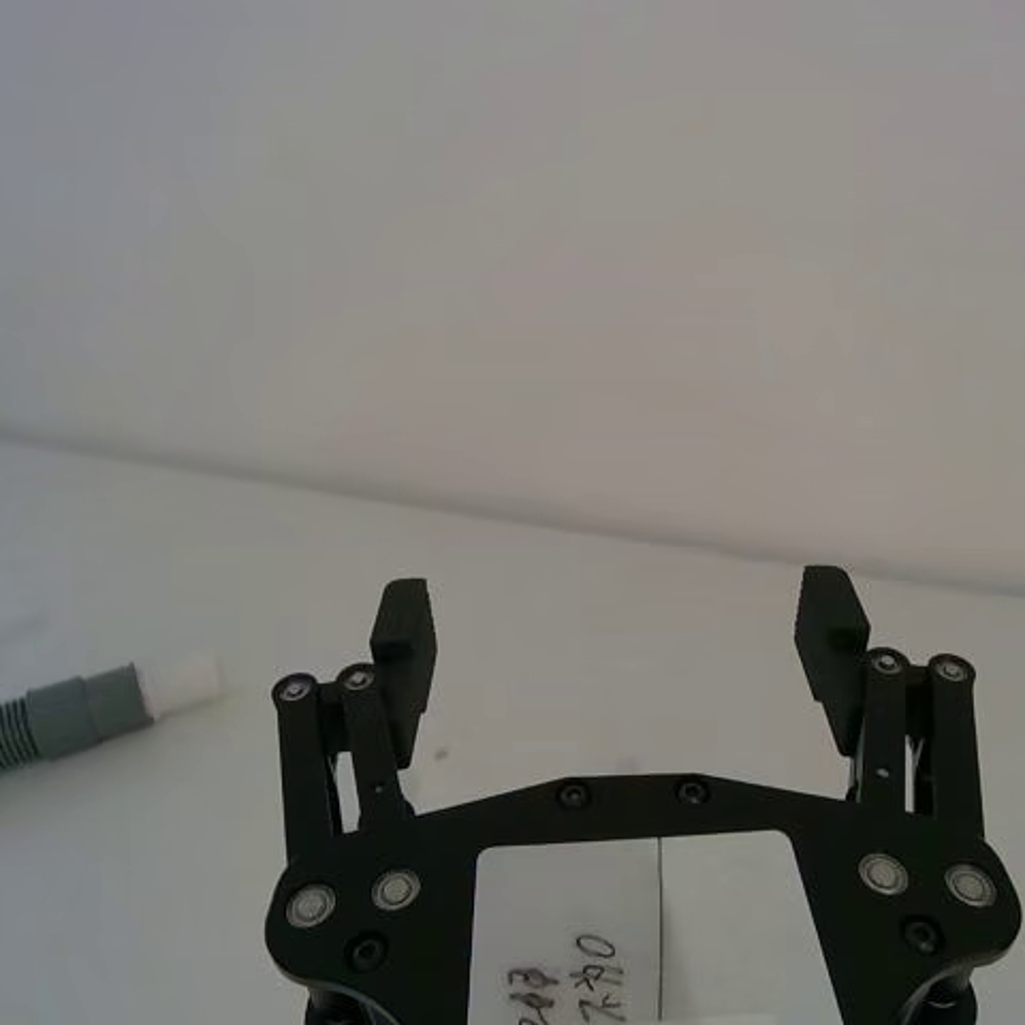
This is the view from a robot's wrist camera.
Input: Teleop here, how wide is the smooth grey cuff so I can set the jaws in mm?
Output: 29 mm
